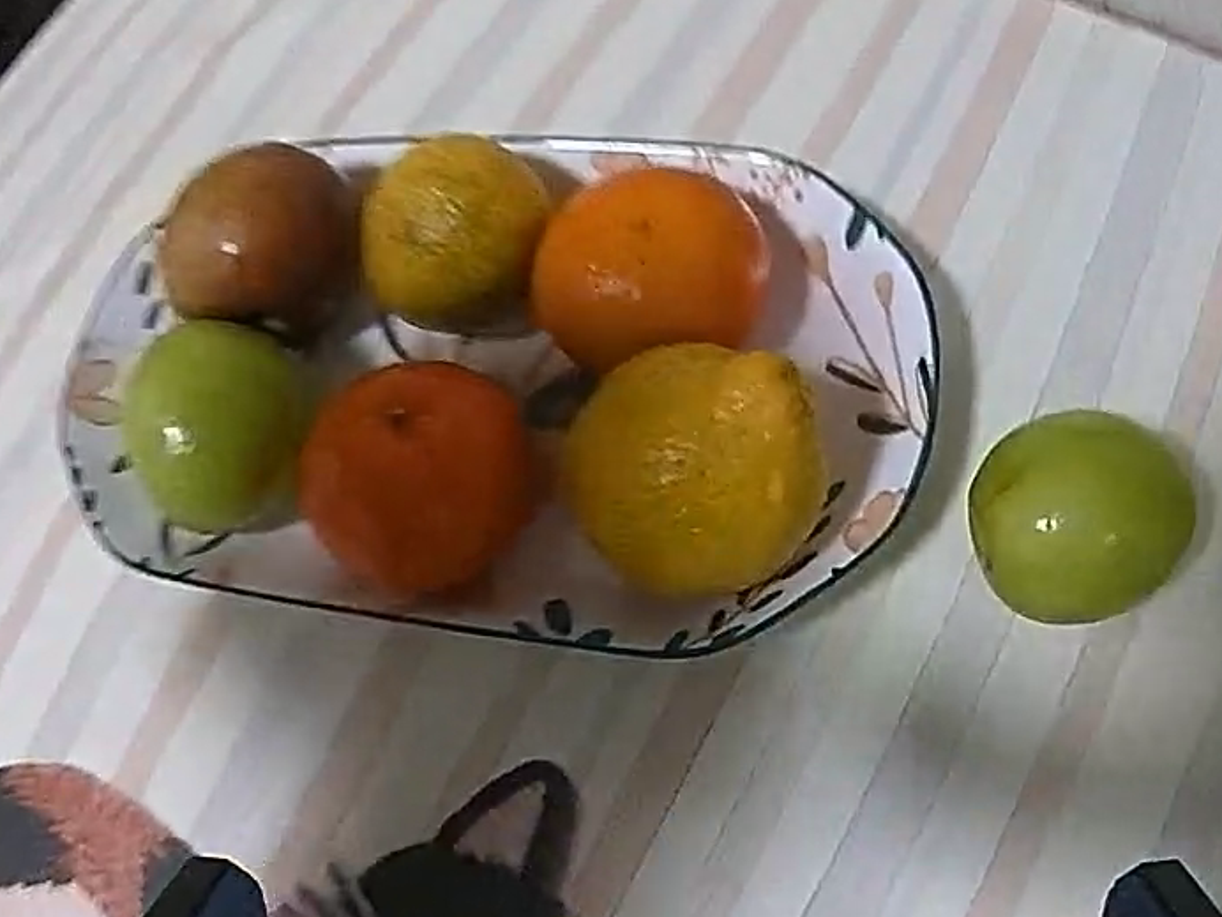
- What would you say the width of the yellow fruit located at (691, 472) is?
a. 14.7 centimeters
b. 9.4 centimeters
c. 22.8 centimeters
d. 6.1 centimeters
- d. 6.1 centimeters
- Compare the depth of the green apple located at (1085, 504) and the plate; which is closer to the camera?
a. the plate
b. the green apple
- b. the green apple
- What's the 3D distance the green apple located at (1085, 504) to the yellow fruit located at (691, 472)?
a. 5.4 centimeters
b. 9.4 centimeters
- b. 9.4 centimeters
